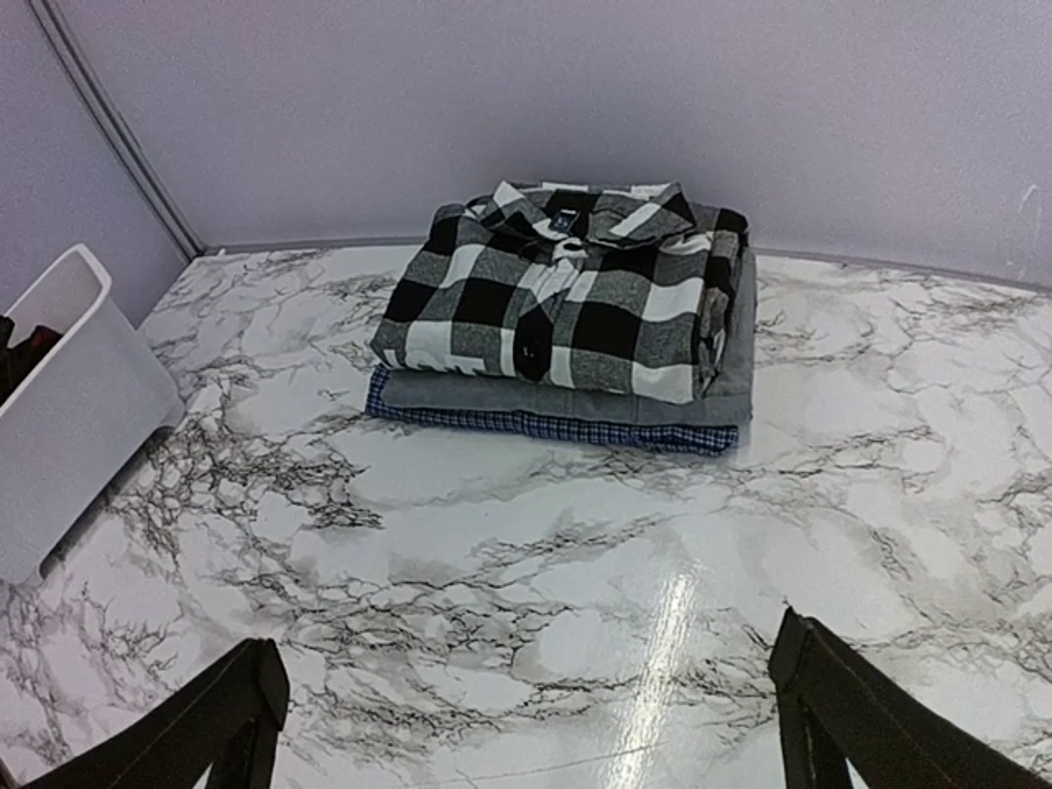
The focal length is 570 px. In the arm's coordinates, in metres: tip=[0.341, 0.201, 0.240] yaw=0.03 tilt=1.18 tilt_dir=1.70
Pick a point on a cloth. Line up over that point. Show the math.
Cloth: pixel (564, 286)
Where the gripper would land: (613, 752)
Error right in the image ≈ 0.003 m
Error up in the image ≈ 0.265 m
Image right, in the arm's axes = (cos(yaw), sin(yaw)) = (cos(0.03), sin(0.03)) = (1.000, 0.030)
Image up, in the arm's axes = (-sin(yaw), cos(yaw)) = (-0.030, 1.000)
Move = error right × image right + error up × image up = 0.003 × (1.000, 0.030) + 0.265 × (-0.030, 1.000) = (-0.005, 0.265) m
Target = tip + move = (0.341, 0.201) + (-0.005, 0.265) = (0.336, 0.466) m
Distance to move = √((-0.005)² + 0.265²) = 0.265 m
Already lined up (within 0.02 m)? 0.265 ≥ 0.02, so no
